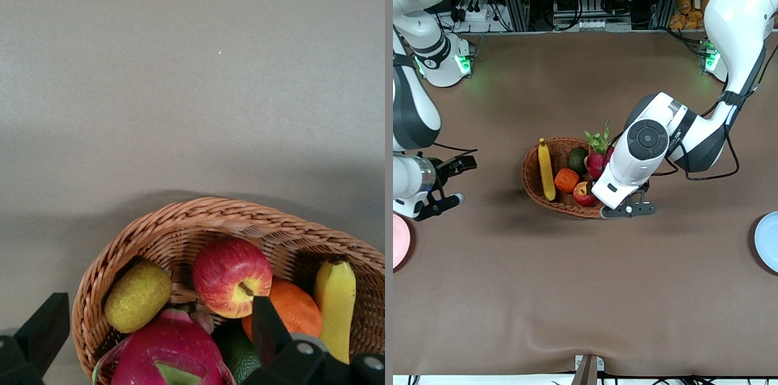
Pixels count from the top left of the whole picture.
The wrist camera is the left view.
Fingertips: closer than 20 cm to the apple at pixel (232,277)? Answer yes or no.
Yes.
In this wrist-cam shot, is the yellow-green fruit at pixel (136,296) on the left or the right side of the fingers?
Confirmed: left.
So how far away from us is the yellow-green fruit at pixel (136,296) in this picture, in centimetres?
Its depth is about 26.7 cm.
